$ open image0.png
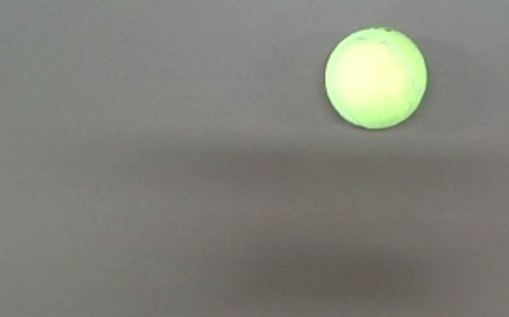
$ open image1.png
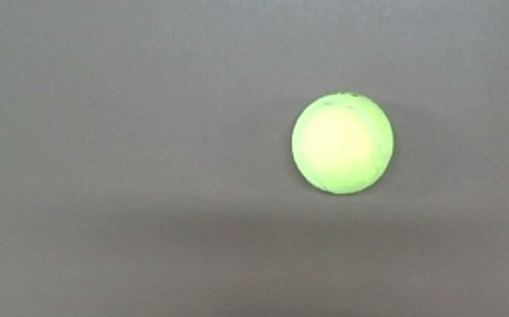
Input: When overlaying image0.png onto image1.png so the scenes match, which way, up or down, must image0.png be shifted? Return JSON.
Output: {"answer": "down"}
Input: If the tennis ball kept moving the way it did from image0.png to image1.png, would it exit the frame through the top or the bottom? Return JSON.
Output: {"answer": "the bottom"}
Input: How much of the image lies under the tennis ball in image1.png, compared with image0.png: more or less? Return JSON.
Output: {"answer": "less"}
